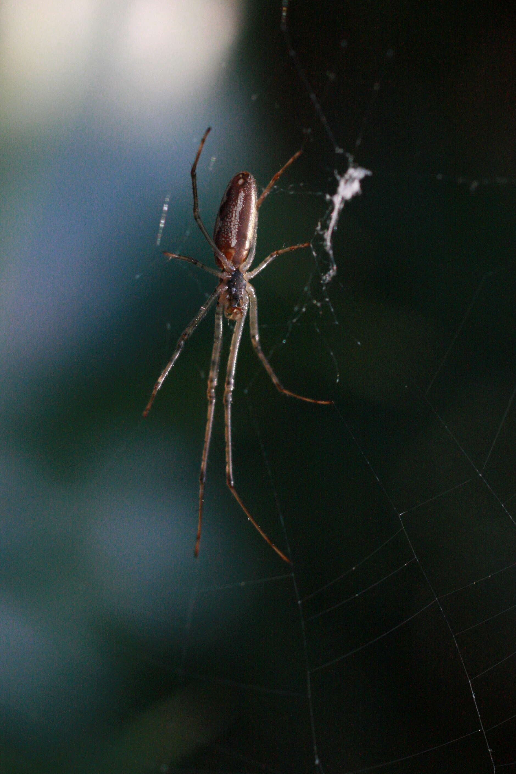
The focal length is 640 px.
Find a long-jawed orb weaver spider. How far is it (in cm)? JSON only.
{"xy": [233, 306], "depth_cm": 5.4}
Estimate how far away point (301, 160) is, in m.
0.07
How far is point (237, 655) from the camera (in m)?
0.07
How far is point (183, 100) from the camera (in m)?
0.08
